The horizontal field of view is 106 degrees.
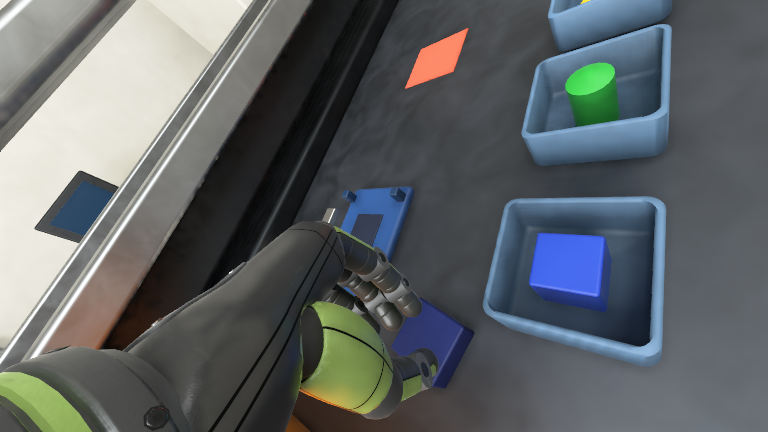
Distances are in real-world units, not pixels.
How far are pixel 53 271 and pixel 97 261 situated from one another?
3167mm

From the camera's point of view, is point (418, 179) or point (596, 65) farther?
point (418, 179)

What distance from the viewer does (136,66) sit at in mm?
2718

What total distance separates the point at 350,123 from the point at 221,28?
87.56 inches

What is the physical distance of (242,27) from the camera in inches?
29.92

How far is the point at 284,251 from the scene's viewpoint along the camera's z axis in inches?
4.31

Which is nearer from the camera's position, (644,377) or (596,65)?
(644,377)

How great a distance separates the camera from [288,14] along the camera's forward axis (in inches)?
17.99

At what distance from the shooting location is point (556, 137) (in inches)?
8.05

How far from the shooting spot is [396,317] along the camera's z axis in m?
0.193

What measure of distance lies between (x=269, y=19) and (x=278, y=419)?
1.700 ft

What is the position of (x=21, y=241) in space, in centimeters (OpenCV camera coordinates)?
(-277.6, 19.5, 225.5)

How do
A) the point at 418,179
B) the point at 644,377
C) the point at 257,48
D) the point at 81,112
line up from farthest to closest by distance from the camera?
the point at 81,112, the point at 257,48, the point at 418,179, the point at 644,377

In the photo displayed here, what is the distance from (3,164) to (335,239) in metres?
3.495

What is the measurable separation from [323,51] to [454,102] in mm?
343

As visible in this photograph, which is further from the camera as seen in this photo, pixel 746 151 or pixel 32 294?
pixel 32 294

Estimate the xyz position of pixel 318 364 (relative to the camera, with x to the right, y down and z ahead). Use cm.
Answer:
(-2.0, 4.5, 9.0)

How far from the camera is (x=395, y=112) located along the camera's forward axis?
0.422 metres

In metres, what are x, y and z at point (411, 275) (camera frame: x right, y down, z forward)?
(0.025, 0.055, 0.271)

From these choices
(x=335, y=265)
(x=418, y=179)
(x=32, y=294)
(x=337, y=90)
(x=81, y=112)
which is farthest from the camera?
(x=81, y=112)

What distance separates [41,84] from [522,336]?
18.84 inches

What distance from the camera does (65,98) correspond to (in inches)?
94.59

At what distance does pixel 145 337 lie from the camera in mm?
72
